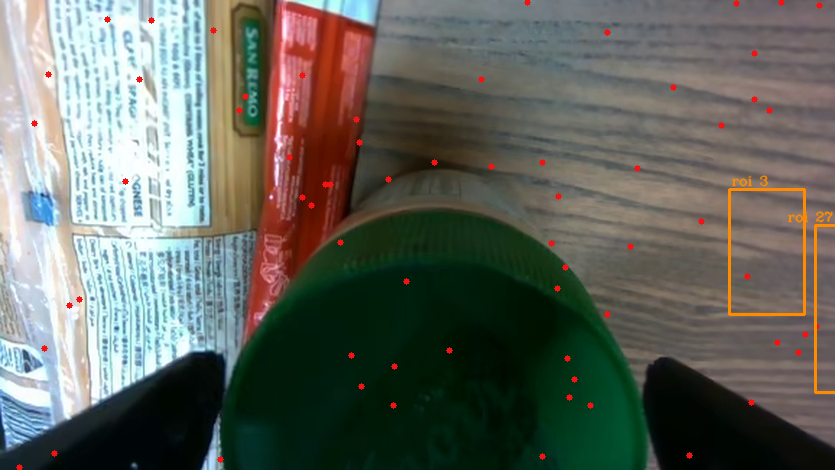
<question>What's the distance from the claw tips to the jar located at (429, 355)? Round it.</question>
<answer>3 centimetres</answer>
